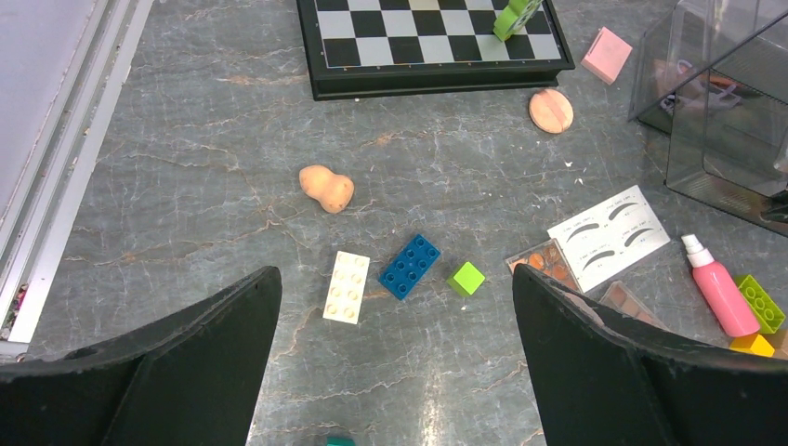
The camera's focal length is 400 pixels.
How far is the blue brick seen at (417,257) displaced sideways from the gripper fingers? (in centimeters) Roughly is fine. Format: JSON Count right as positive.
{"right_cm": 2}
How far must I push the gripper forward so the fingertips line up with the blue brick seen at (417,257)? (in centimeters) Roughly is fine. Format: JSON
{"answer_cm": 15}
